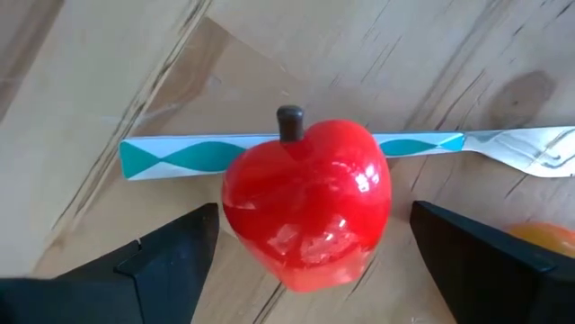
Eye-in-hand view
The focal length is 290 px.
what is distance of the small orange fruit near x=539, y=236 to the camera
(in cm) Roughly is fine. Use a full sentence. Relative to the camera, the small orange fruit near x=539, y=236 sits at a depth of 9 cm.
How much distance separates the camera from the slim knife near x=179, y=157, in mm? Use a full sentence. In camera coordinates, the slim knife near x=179, y=157 has a depth of 99 mm.
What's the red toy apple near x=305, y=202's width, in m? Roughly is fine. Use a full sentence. To fit around the red toy apple near x=305, y=202, the fingers should spread 0.05 m.
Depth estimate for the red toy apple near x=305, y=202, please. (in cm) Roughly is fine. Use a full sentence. The camera sees the red toy apple near x=305, y=202 at a depth of 8 cm.
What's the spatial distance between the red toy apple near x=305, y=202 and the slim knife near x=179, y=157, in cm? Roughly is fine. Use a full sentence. The direct distance between the red toy apple near x=305, y=202 and the slim knife near x=179, y=157 works out to 5 cm.
